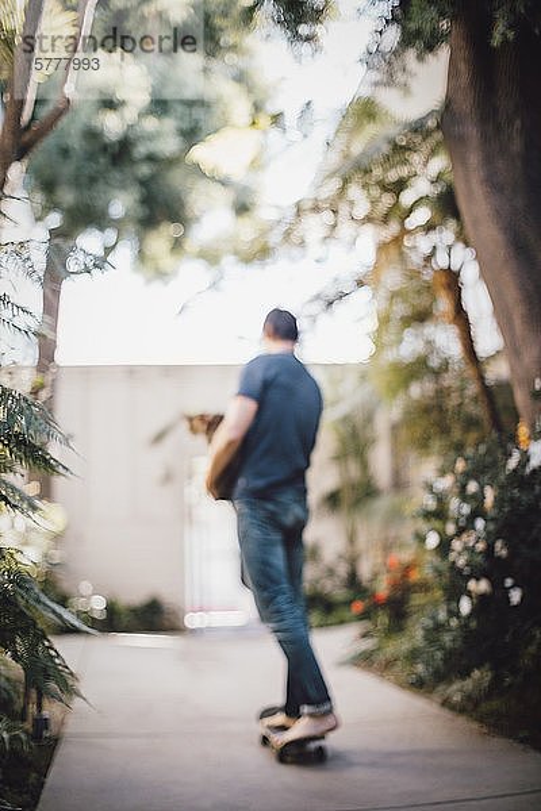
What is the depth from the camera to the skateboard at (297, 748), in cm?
281.8
